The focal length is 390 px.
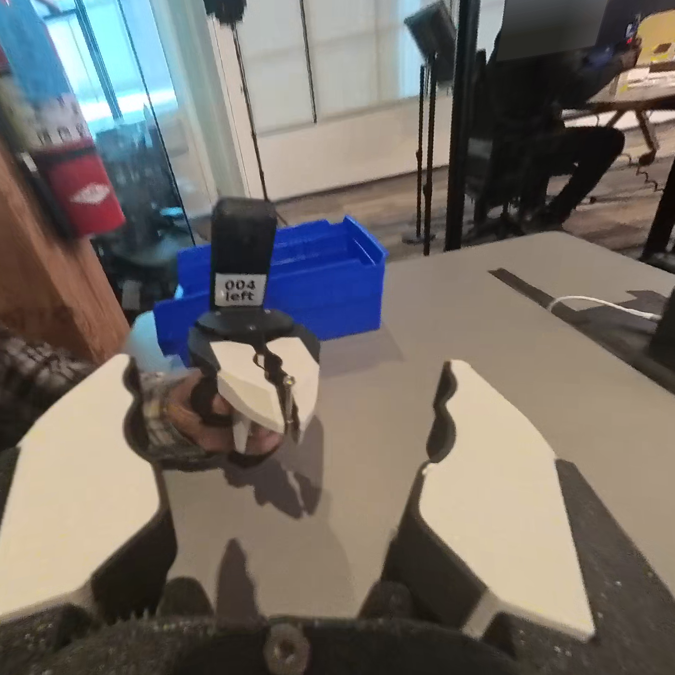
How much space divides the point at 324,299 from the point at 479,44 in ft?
17.175

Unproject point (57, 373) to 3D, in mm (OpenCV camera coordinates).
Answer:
(-284, 36, 358)

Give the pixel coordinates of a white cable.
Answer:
[618,306]

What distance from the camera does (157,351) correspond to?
545 millimetres

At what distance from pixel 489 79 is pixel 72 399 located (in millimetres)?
2596

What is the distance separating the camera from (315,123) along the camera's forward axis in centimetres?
468.7

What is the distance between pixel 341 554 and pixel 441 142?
17.680ft

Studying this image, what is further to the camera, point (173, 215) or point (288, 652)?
point (173, 215)

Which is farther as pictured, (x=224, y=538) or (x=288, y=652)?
(x=224, y=538)

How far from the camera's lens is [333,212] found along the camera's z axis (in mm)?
4240

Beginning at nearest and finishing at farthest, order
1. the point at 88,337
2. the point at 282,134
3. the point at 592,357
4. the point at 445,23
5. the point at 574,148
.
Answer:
the point at 592,357
the point at 88,337
the point at 445,23
the point at 574,148
the point at 282,134

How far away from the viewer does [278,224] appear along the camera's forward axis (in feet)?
12.046

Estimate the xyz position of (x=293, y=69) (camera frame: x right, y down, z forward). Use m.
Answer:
(-0.528, -2.774, 4.430)

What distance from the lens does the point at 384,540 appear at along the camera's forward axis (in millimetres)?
270

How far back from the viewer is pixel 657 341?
449mm

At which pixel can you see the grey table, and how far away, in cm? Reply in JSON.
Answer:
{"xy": [527, 394], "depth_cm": 39.5}

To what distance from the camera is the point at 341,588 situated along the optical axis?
0.242 metres

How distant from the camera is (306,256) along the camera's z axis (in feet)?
2.165

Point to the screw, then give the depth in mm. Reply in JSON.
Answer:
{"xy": [290, 400], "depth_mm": 204}

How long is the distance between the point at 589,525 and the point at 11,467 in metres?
0.111
